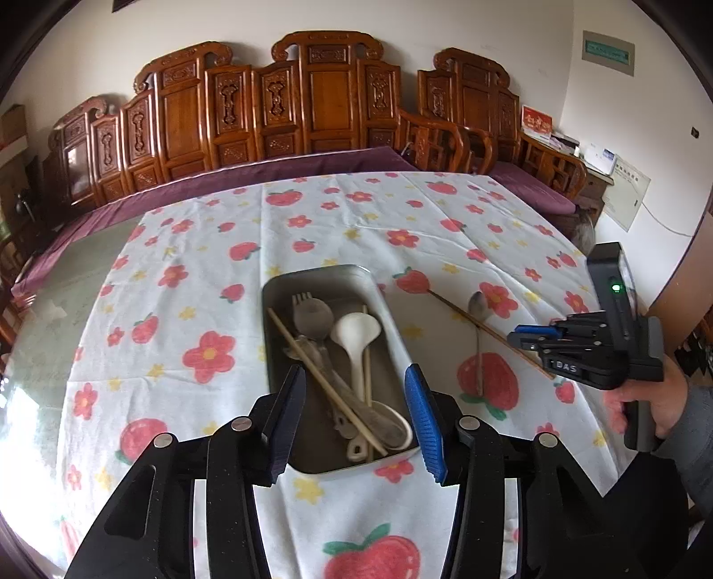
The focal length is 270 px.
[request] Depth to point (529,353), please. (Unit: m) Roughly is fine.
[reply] It's roughly 0.29 metres from the lens.
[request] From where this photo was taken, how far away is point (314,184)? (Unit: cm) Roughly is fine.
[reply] It's roughly 59 centimetres from the lens.
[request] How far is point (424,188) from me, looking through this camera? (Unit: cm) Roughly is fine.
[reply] About 61 centimetres.
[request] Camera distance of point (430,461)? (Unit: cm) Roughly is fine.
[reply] 8 centimetres from the camera.
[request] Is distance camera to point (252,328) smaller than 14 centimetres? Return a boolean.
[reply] False
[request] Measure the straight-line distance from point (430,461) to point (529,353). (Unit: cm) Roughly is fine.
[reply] Somewhere around 29 centimetres.
